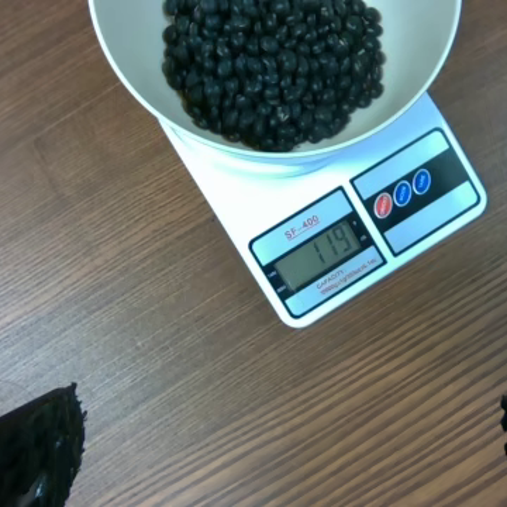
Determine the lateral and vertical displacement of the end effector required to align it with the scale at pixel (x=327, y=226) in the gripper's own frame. 1.4 cm to the right / 3.5 cm down
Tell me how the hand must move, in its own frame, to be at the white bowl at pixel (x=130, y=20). 8.7 cm to the left / 7.8 cm up / 18.3 cm forward
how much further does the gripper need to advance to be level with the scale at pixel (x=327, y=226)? About 18.7 cm
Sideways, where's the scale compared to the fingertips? 1.4 cm to the right
